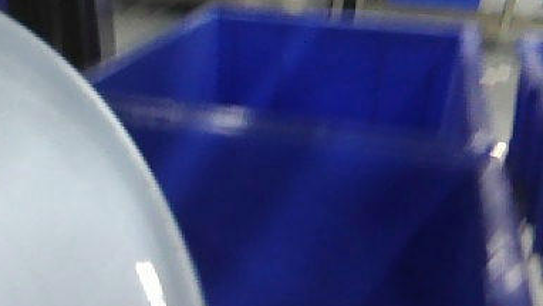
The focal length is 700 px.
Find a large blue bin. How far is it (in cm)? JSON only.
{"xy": [366, 76], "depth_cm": 91.2}
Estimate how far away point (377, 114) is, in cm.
90.7
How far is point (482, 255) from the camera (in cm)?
38.2
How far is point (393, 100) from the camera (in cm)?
90.5
